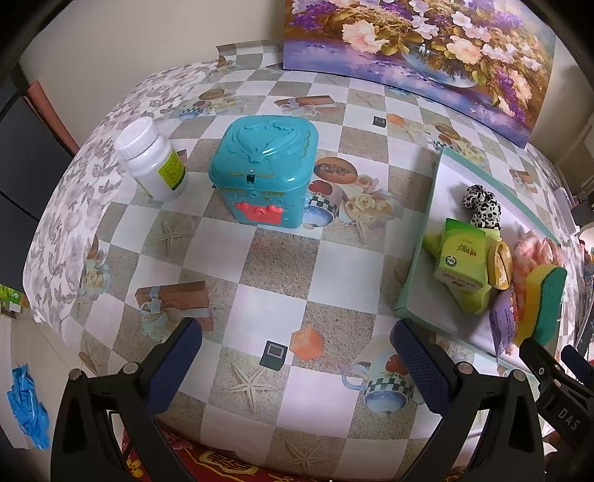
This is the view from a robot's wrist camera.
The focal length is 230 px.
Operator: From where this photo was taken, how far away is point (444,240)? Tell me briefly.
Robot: Along the camera's viewing axis, point (444,240) is 17.6cm out.
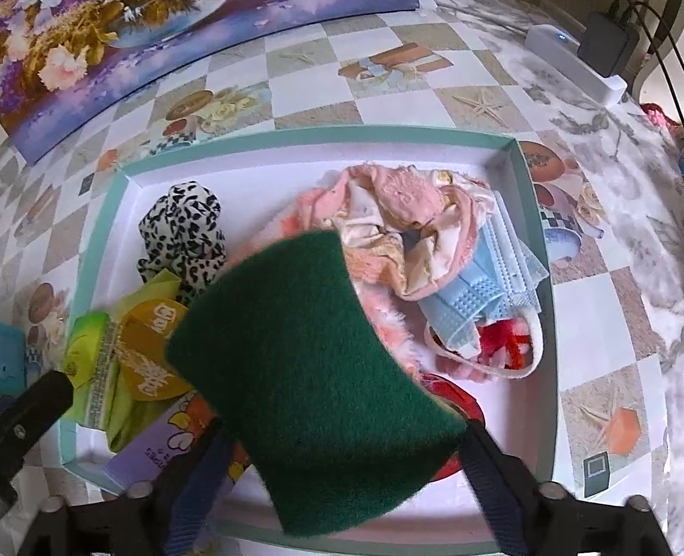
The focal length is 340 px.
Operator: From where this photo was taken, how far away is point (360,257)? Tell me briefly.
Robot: Along the camera's viewing axis, point (360,257) is 13.1cm out.
